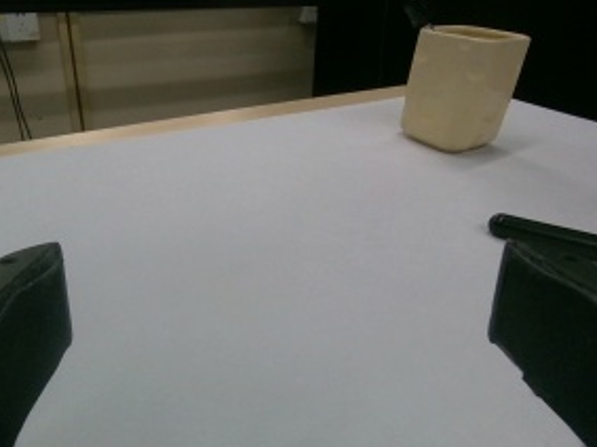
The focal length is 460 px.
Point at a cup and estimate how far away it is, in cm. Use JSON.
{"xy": [463, 85], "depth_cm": 42.2}
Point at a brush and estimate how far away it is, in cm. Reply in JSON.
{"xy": [579, 239], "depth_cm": 30.4}
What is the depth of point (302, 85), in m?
1.937
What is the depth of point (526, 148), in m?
0.481
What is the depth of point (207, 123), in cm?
56.1
